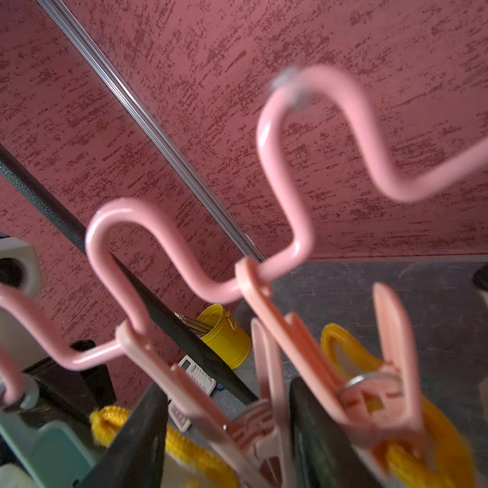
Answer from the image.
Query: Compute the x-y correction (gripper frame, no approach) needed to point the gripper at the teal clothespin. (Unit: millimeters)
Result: left 77, down 47
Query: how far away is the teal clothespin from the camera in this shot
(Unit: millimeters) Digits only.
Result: 121
